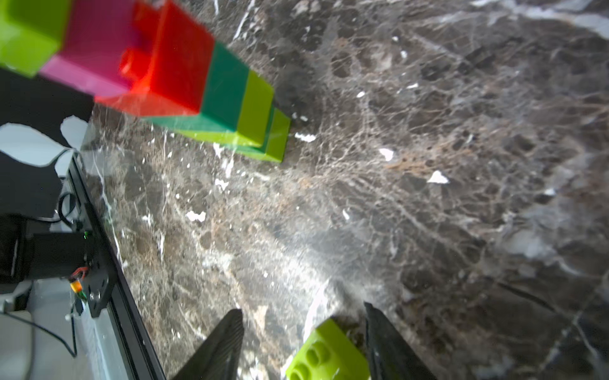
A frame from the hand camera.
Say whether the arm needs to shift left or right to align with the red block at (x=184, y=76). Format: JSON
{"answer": "left"}
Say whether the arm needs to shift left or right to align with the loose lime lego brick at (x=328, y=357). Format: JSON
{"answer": "right"}
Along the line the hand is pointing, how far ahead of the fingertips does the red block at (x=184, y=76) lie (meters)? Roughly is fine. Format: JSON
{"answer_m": 0.03}
